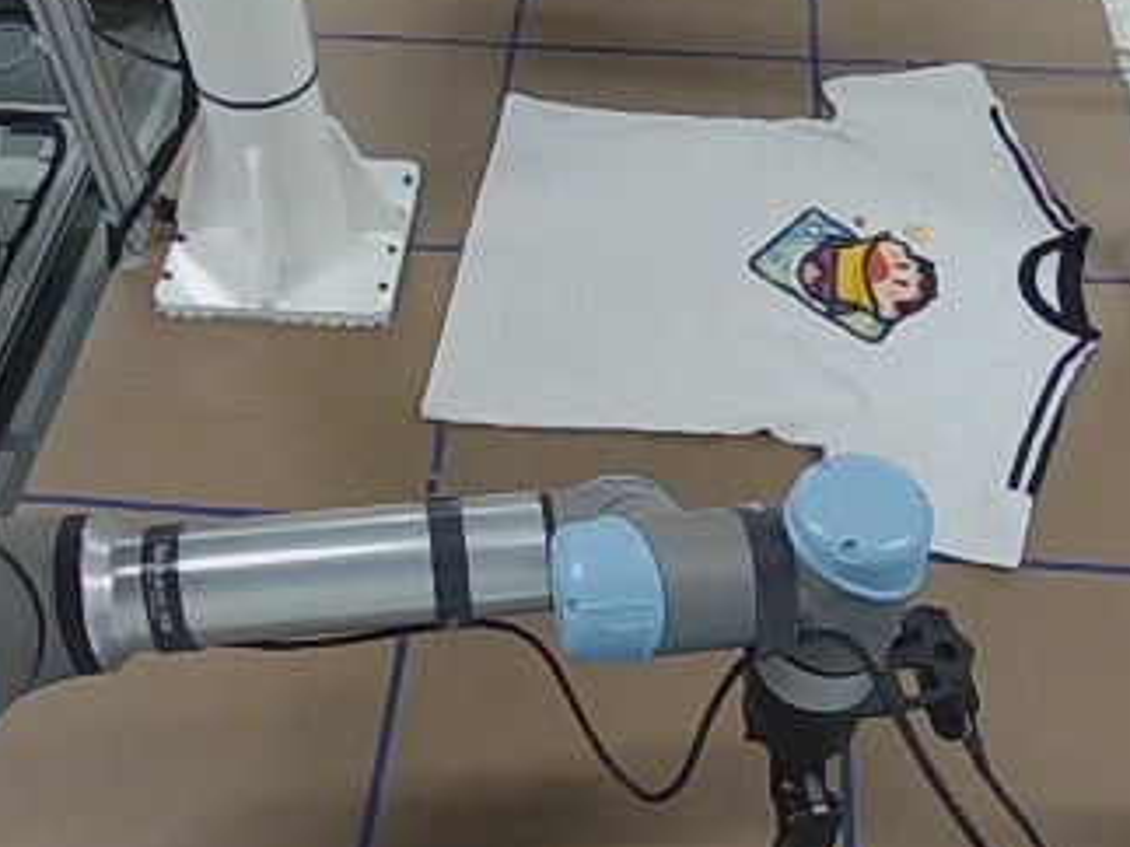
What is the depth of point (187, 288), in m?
1.430
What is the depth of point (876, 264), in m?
1.476
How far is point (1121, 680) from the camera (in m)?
1.161
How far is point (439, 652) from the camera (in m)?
1.173
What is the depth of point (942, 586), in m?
1.219
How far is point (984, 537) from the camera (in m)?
1.245
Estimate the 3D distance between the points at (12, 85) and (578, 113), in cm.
67.2
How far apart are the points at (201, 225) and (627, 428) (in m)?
0.557
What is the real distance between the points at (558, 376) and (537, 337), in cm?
5.8
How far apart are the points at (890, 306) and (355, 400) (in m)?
0.595
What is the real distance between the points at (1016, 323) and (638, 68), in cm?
63.1
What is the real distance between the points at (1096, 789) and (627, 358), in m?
0.638
